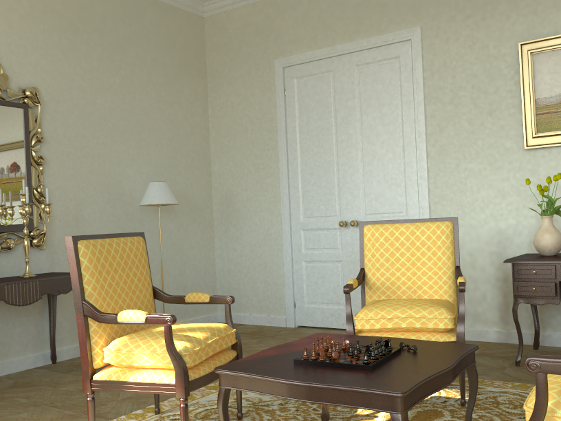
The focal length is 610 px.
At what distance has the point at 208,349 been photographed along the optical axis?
3038mm

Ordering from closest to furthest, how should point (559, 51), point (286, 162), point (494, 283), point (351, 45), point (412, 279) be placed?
1. point (412, 279)
2. point (559, 51)
3. point (494, 283)
4. point (351, 45)
5. point (286, 162)

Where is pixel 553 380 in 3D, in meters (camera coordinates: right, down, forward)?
(0.86, 0.54, 1.91)

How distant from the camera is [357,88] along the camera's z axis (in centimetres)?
594

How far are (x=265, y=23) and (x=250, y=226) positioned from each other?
2186mm

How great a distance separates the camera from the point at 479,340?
525cm

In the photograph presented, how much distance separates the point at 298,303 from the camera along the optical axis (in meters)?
6.35

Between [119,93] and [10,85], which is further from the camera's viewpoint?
[119,93]

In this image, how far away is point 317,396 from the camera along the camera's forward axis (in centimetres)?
231

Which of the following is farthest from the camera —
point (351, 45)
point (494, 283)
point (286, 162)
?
point (286, 162)

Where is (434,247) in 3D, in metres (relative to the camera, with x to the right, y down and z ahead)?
(1.02, 0.25, 4.03)

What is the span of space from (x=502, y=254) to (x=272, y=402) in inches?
99.7

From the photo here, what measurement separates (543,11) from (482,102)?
0.84m

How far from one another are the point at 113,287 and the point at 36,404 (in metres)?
1.33

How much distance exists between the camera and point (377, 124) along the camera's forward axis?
5.82 m

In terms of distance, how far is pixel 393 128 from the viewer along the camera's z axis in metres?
5.72

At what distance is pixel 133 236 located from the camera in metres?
3.53

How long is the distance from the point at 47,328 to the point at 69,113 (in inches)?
74.6

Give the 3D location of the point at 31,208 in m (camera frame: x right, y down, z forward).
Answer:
(-2.05, -0.02, 5.04)

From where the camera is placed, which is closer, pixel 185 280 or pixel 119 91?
pixel 119 91

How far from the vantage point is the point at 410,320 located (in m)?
3.54

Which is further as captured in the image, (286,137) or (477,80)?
(286,137)

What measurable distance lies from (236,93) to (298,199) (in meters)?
1.42
